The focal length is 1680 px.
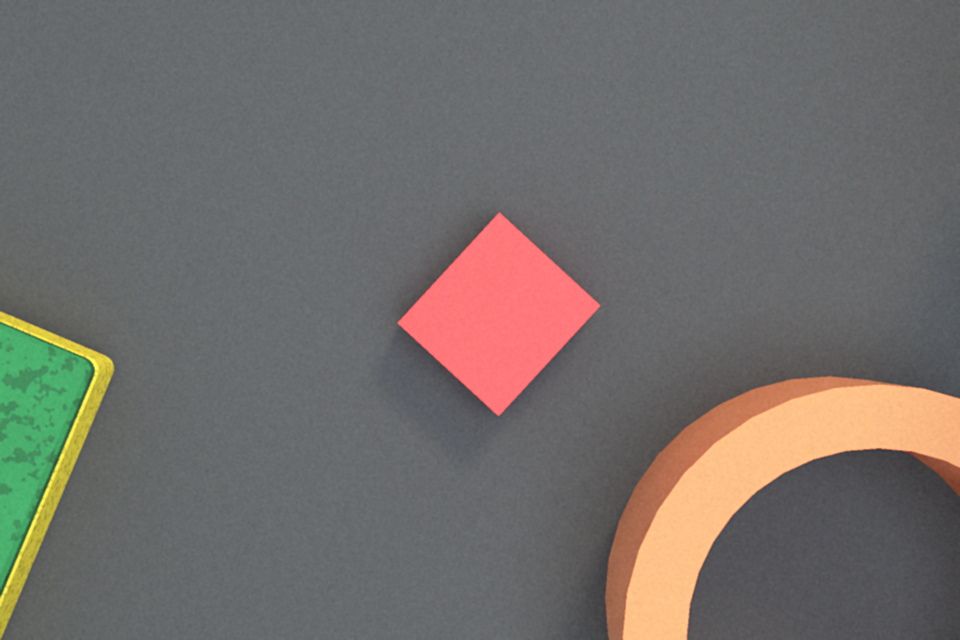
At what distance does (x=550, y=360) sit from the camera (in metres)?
0.383

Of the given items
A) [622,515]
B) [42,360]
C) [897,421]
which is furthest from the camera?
[622,515]

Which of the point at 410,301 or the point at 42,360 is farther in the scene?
the point at 410,301

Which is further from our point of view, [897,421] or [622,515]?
[622,515]

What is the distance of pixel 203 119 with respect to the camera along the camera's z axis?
383mm

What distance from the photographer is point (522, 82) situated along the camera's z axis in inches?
15.08

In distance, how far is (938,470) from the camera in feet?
1.235

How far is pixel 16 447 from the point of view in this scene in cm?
35.8

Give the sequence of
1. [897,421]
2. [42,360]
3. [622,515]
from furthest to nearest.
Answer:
1. [622,515]
2. [42,360]
3. [897,421]

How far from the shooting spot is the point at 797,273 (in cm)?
38.3

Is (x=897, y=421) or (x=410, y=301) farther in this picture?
(x=410, y=301)

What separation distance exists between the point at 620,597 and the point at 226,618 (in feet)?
0.309

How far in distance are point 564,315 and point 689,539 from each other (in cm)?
6.0

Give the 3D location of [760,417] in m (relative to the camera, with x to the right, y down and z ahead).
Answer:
(0.056, 0.019, 0.335)

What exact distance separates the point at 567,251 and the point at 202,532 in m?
0.105

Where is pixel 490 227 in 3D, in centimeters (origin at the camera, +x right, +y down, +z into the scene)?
(0.2, -2.0, 36.7)

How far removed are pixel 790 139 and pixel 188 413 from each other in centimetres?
15.0

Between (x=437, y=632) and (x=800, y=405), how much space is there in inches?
4.06

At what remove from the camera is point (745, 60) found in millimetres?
383

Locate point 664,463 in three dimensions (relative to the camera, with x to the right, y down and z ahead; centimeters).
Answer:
(4.0, 3.1, 36.6)

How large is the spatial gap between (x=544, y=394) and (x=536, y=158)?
0.054 metres

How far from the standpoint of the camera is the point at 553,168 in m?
0.383

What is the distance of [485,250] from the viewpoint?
367 mm
